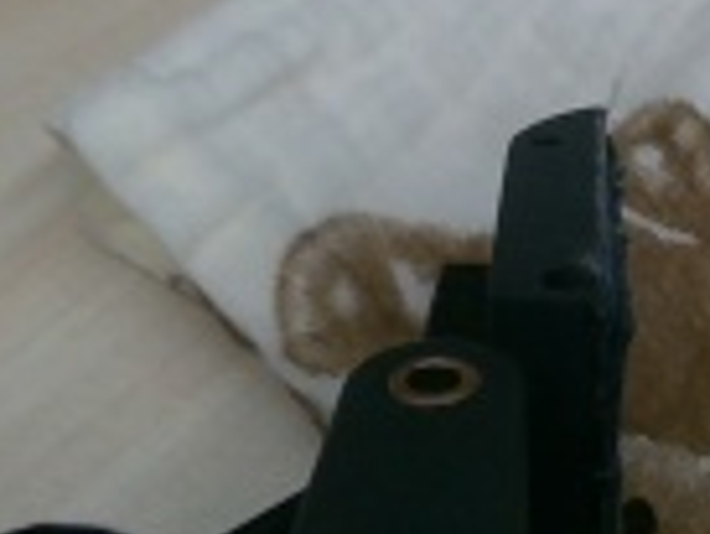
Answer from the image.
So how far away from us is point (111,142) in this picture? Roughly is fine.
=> approximately 17 cm
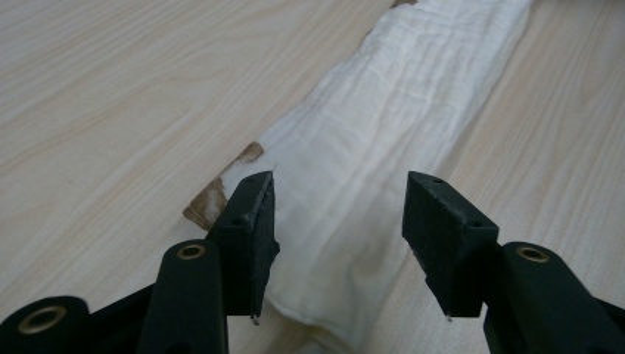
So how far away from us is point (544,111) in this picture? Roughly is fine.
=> approximately 17 cm
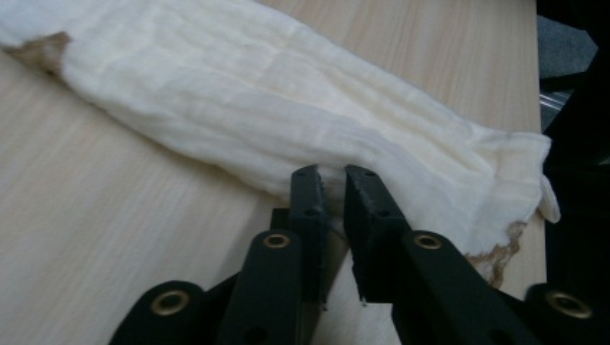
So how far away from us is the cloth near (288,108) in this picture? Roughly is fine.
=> approximately 12 cm
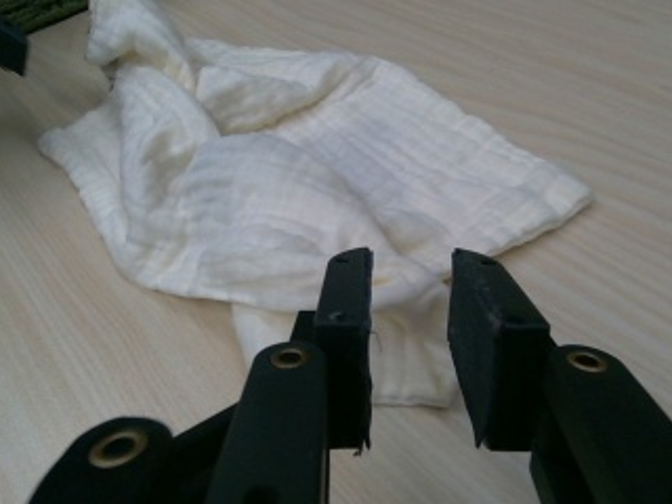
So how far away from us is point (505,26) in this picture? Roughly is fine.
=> approximately 27 cm
